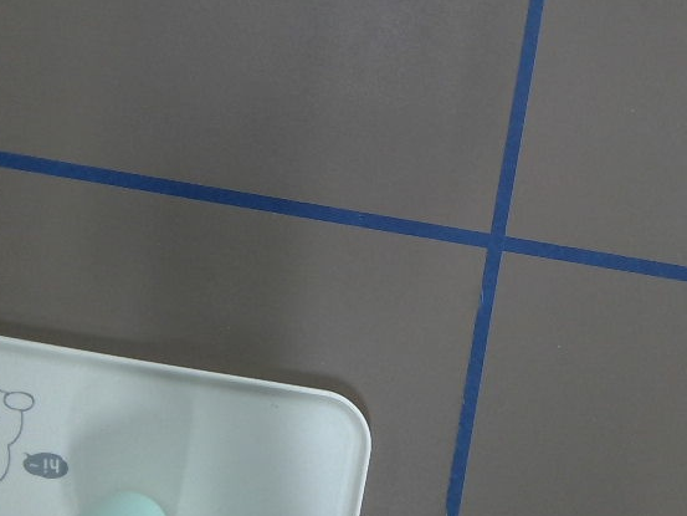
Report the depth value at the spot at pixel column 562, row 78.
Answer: The distance between the lens and the spot at pixel column 562, row 78 is 383 millimeters.
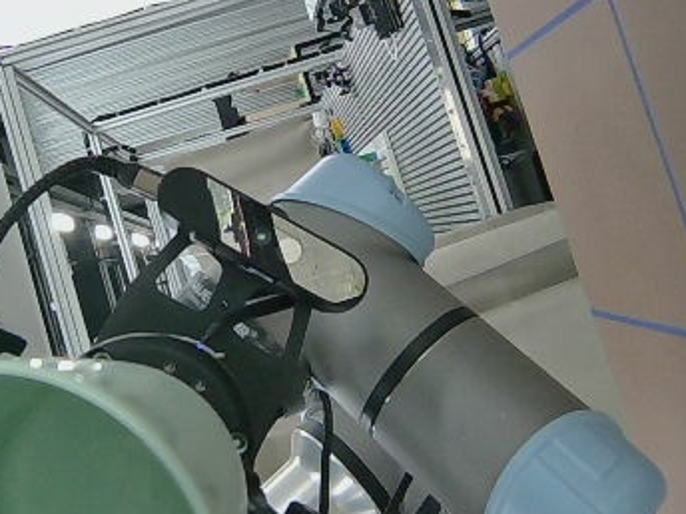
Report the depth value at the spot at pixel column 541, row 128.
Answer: The distance between the lens and the spot at pixel column 541, row 128 is 1378 millimeters.
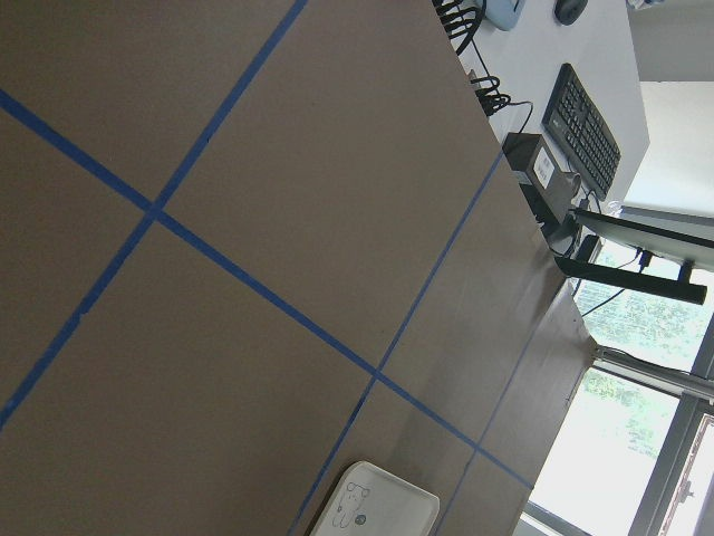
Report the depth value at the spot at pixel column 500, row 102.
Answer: The distance between the lens and the spot at pixel column 500, row 102 is 874 millimeters.
